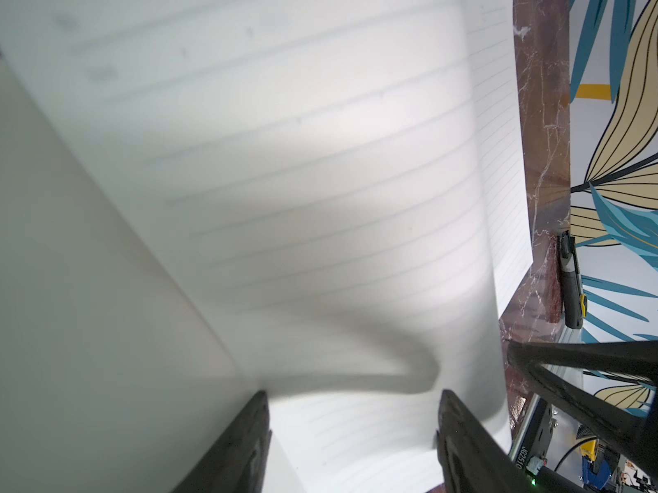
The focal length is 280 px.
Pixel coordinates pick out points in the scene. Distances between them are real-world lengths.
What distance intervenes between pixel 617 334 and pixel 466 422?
597 mm

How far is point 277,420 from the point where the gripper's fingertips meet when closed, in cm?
2.9

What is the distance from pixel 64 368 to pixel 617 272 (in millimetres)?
609

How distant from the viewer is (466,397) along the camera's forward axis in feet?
0.371

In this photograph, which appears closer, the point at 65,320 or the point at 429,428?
the point at 65,320

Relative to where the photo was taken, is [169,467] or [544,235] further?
[544,235]

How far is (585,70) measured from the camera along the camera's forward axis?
32.3 cm

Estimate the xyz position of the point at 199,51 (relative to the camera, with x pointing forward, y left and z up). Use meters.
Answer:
(0.052, 0.023, 0.033)

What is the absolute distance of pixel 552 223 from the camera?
0.302 m

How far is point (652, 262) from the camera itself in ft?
1.166

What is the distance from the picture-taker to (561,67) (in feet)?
0.877

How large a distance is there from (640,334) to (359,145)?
0.633 meters

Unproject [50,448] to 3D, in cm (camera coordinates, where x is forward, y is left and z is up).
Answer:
(6.8, 6.2, -4.2)

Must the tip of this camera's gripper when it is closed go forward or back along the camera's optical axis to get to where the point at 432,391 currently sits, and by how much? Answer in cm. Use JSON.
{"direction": "forward", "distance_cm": 1.9}

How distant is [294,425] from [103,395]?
0.060m

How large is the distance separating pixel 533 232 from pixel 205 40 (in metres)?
0.312

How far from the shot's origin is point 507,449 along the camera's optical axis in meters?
0.142

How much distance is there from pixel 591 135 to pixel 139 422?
0.523 m

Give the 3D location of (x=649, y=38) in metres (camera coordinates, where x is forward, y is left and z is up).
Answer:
(0.273, -0.354, 0.215)

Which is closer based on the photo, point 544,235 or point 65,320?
point 65,320

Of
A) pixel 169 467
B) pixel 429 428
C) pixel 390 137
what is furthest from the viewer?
pixel 429 428

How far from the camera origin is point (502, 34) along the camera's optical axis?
177 mm

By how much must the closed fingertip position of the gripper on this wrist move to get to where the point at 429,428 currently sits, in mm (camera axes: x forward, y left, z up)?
(29, -38, -28)

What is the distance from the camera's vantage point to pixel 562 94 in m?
0.281

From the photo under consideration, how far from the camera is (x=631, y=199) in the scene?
343 millimetres

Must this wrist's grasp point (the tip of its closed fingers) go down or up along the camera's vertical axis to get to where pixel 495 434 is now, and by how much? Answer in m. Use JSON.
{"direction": "down", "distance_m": 0.036}

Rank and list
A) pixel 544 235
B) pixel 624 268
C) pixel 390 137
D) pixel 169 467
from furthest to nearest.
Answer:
pixel 624 268 → pixel 544 235 → pixel 169 467 → pixel 390 137
